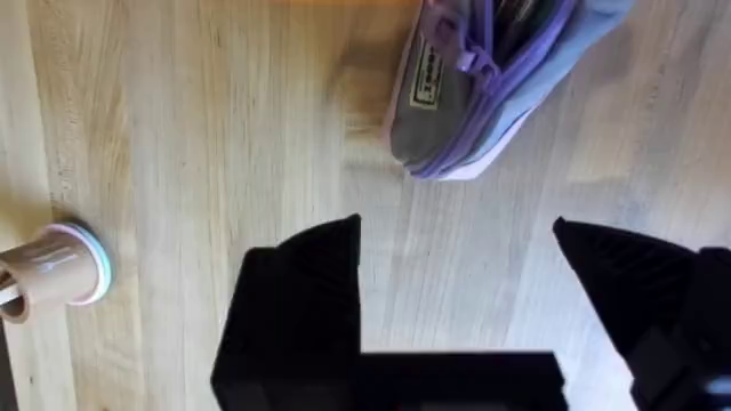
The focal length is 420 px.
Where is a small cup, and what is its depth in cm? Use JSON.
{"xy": [57, 267], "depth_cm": 34.8}
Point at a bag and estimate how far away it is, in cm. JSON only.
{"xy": [493, 51], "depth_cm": 18.0}
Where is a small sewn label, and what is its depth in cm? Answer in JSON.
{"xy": [430, 63], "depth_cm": 20.8}
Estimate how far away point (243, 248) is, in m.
0.347
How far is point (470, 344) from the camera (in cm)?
31.7
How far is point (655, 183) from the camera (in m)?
0.257
